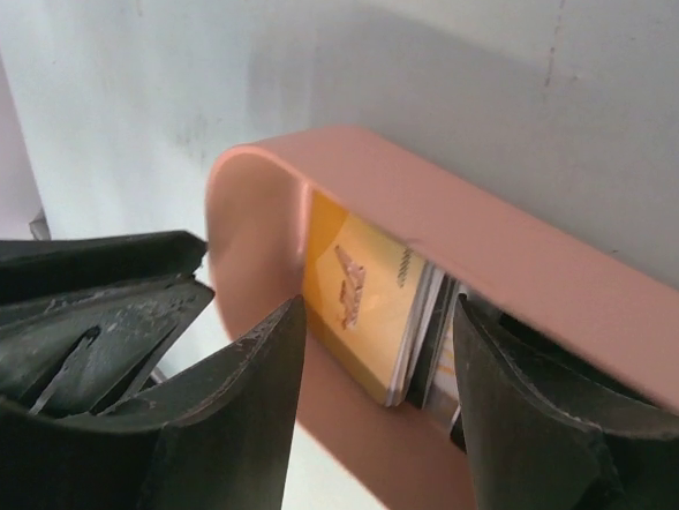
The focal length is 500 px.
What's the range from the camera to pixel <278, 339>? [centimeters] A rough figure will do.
I'd say 11 centimeters.

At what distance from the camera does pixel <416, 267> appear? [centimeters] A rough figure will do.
About 14 centimeters.

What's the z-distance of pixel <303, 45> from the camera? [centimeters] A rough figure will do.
Roughly 17 centimeters from the viewpoint.

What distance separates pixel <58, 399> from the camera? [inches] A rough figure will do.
It's about 7 inches away.

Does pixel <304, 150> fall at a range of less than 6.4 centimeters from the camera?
No

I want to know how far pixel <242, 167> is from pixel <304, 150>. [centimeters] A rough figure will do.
Around 3 centimeters, point to point.

